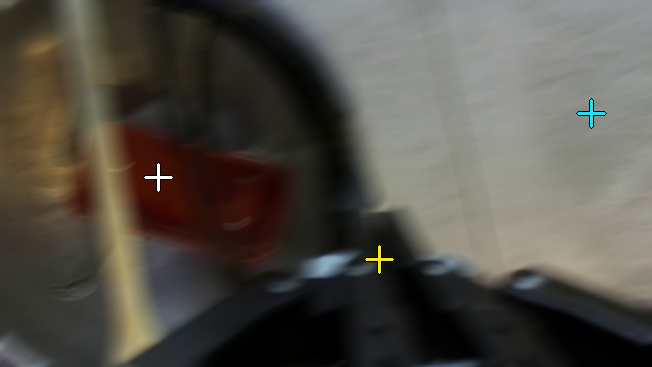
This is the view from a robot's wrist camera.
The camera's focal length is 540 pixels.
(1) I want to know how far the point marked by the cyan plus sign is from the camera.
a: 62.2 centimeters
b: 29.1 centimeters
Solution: b
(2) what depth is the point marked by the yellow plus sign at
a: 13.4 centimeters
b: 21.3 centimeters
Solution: a
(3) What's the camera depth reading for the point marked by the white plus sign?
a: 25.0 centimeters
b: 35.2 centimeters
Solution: a
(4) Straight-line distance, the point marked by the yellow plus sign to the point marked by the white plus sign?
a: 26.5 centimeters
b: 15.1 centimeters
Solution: b
